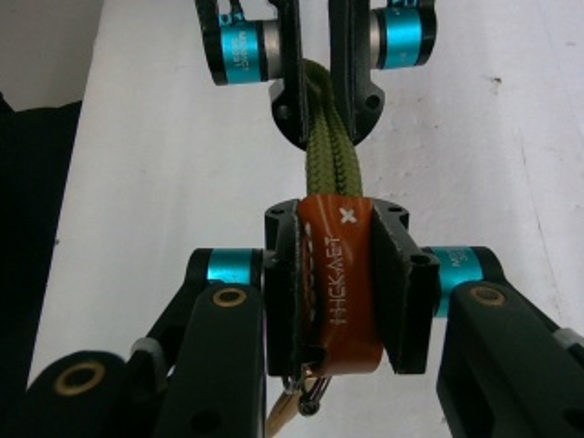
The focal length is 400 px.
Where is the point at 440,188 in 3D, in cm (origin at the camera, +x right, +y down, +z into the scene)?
(8.2, -1.7, 21.9)

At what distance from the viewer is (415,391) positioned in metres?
0.18

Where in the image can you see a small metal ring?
[309,406]

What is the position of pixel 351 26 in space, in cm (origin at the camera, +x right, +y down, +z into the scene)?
(1.4, -4.7, 9.6)

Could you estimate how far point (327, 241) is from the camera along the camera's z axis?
77mm

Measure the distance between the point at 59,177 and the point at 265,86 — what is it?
0.24 m

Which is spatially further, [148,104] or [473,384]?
[148,104]

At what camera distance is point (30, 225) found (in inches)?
13.76

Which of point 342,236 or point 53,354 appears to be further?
point 53,354

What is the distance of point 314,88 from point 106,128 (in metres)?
0.18

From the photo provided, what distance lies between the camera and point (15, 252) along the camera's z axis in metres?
0.34

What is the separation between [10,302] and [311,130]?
1.105 ft

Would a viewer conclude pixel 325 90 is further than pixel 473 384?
Yes

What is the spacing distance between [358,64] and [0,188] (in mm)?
382

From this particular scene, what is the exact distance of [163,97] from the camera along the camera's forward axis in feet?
0.81

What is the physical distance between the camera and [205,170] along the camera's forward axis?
229 millimetres

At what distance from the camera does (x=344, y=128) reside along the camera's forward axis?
0.11 metres

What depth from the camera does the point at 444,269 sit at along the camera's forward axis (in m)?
0.07
